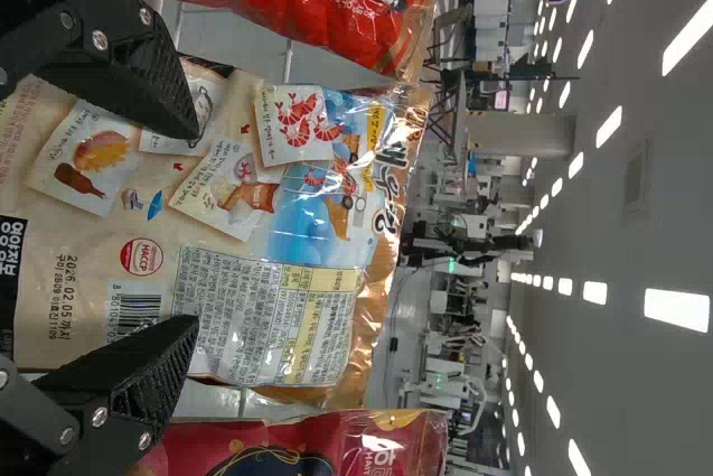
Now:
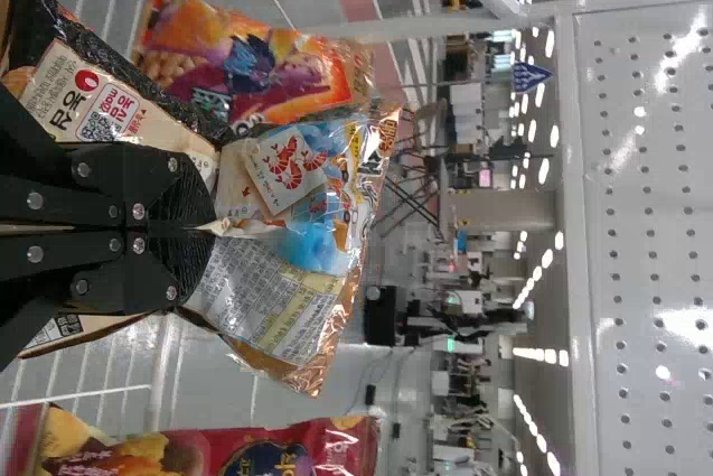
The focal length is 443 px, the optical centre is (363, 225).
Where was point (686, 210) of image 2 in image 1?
out of view
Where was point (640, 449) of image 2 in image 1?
out of view
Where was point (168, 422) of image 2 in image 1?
hidden
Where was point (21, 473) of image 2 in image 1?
out of view
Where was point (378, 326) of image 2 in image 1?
hidden
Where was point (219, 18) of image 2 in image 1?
out of view
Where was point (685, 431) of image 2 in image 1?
out of view
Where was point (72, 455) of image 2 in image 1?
out of view
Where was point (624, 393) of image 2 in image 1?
out of view
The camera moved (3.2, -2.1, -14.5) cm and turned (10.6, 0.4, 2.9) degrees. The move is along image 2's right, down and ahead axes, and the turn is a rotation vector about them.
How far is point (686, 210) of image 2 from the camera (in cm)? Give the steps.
Same point in image 1: out of view, so can't triangulate
Depth ≈ 30.7 cm
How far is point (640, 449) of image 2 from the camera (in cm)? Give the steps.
Same point in image 1: out of view, so can't triangulate
Depth ≈ 28.3 cm
